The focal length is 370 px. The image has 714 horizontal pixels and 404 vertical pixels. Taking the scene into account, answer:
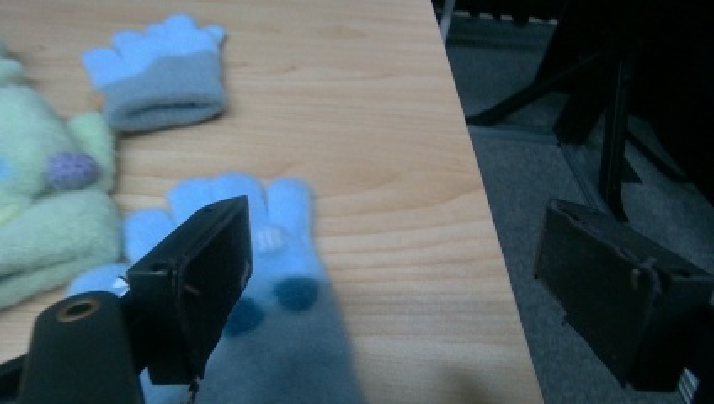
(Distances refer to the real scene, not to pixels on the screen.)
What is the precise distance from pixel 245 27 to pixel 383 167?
0.19 meters

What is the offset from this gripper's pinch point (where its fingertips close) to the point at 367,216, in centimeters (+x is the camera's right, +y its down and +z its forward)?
(-0.4, 0.0, 4.7)

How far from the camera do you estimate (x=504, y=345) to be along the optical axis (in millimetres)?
124

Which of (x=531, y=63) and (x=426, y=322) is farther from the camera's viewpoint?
(x=531, y=63)

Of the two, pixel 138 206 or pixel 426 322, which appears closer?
pixel 426 322

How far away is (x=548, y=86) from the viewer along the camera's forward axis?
111.6 centimetres

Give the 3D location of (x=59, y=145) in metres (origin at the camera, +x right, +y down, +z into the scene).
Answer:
(-0.120, -0.023, 0.146)

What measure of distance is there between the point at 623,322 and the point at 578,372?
847mm

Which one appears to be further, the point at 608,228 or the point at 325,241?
the point at 325,241

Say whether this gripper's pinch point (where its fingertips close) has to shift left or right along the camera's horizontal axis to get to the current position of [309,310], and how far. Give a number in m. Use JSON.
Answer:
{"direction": "left", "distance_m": 0.024}

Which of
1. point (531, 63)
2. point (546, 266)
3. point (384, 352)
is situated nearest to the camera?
point (546, 266)

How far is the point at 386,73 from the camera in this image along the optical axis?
0.817 feet

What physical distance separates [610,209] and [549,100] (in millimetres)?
553

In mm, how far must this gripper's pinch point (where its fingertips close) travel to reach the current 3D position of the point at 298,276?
36

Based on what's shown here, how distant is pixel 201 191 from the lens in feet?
0.51

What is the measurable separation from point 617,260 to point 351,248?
3.75 inches

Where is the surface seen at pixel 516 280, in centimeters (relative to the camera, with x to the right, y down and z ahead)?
(38.1, 18.8, 87.1)

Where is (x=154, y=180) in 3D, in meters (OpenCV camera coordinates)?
(-0.092, -0.009, 0.166)

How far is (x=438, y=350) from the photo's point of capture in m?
0.12

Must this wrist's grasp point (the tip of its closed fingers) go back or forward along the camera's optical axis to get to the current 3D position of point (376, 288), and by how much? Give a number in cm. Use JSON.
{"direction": "forward", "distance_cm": 2.4}

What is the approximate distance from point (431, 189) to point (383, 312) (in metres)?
0.07

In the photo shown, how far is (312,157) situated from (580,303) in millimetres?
135

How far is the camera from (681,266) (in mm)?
60

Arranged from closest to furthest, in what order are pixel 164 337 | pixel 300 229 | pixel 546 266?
pixel 164 337 < pixel 546 266 < pixel 300 229

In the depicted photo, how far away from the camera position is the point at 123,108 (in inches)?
6.83

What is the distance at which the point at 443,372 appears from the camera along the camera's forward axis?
11.7 cm

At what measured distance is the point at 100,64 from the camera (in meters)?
0.22
